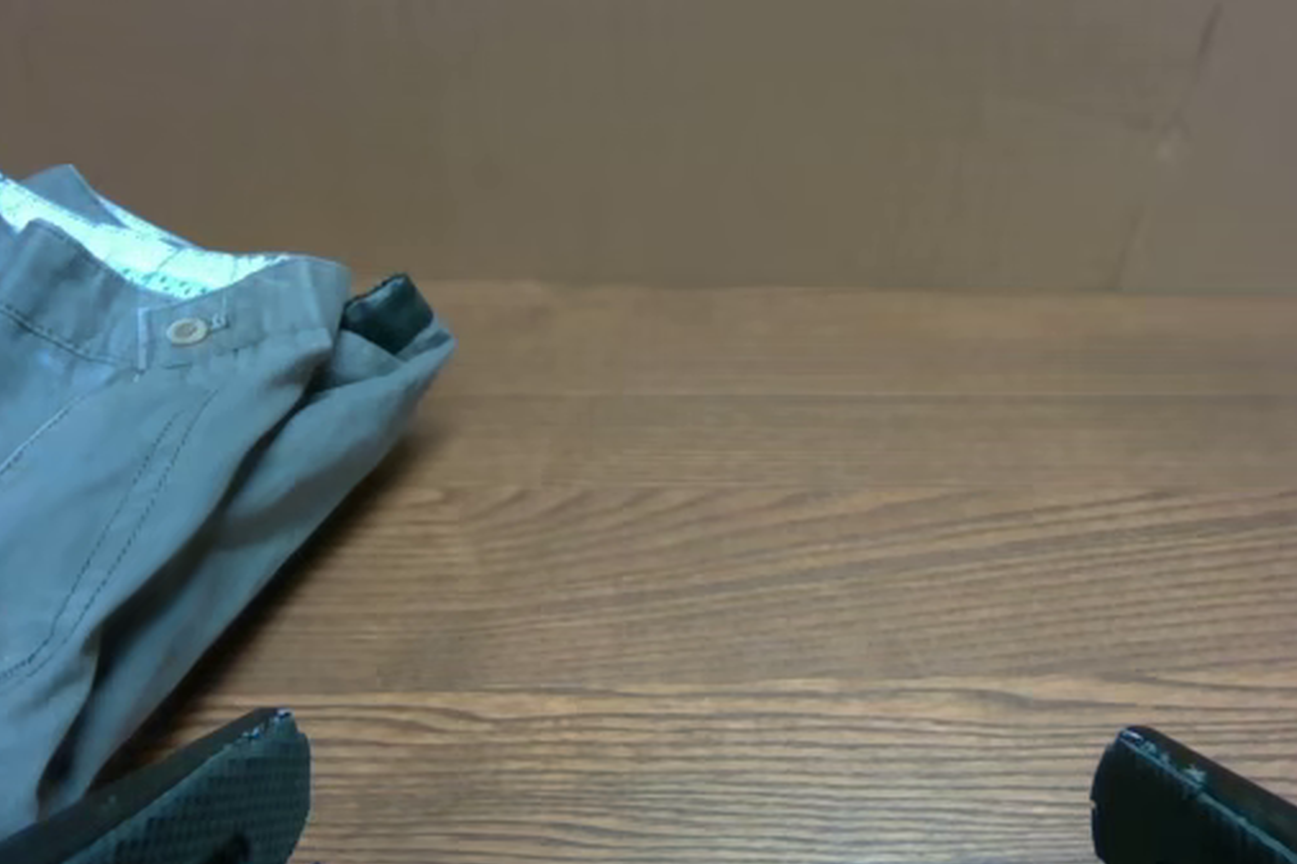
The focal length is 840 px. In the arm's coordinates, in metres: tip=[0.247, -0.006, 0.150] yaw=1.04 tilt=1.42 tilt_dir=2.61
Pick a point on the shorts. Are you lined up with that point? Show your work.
Shorts: at (65, 516)
Spot straight below the gripper: below the picture
Gap right in the picture ≈ -0.176 m
Gap up in the picture ≈ 0.120 m
Picture right, in the arm's axes = (cos(yaw), sin(yaw)) = (cos(1.04), sin(1.04)) = (0.506, 0.862)
Picture up, in the arm's axes = (-sin(yaw), cos(yaw)) = (-0.862, 0.506)
Move = gap right × picture right + gap up × picture up = -0.176 × (0.506, 0.862) + 0.120 × (-0.862, 0.506) = (-0.192, -0.091) m
Goal = tip + move = (0.247, -0.006) + (-0.192, -0.091) = (0.055, -0.097) m
Distance to move = √((-0.192)² + (-0.091)²) = 0.212 m
Lined up (within 0.02 m)? 0.212 ≥ 0.02, so no
